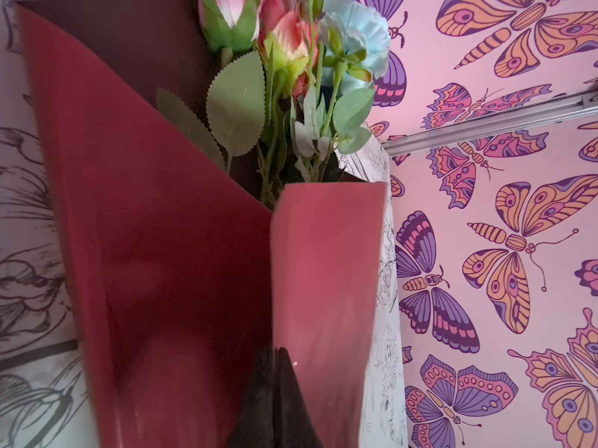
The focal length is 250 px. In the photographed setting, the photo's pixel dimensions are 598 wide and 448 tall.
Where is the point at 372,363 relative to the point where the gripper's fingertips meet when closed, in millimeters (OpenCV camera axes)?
(131, 170, 350)

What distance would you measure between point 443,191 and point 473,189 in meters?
0.059

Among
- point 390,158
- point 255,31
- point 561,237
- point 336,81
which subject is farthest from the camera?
point 390,158

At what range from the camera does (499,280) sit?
62.0 centimetres

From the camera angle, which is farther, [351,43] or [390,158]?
[390,158]

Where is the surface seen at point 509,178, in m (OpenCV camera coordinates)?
(0.471, -0.097, 0.622)

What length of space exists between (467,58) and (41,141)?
0.547 m

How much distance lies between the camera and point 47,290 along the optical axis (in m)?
0.091

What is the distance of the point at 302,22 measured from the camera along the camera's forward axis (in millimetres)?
208

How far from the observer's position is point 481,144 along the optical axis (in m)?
0.652

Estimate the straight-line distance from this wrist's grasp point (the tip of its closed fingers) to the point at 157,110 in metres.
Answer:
0.137

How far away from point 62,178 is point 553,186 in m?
0.799

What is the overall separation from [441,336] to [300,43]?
0.700 meters

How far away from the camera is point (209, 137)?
5.99 inches

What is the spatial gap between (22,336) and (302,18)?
257 mm

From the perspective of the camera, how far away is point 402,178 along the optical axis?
735 millimetres

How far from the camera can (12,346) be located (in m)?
0.082

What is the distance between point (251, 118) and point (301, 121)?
0.173 feet

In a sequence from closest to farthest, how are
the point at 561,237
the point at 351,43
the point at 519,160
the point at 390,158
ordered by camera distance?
the point at 351,43 → the point at 561,237 → the point at 519,160 → the point at 390,158

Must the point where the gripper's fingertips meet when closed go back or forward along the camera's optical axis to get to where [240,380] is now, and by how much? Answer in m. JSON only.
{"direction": "forward", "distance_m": 0.066}

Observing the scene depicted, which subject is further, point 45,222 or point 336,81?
point 336,81

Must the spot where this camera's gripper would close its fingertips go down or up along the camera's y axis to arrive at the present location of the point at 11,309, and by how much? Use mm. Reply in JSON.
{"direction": "up", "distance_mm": 19}

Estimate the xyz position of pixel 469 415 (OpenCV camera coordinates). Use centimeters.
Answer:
(38.5, 40.9, 63.0)

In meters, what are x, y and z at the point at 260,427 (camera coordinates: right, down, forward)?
(-0.010, 0.048, 0.063)

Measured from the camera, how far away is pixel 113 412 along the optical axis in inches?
4.17

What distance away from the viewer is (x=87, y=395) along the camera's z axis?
0.101 metres

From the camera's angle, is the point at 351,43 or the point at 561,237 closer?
the point at 351,43
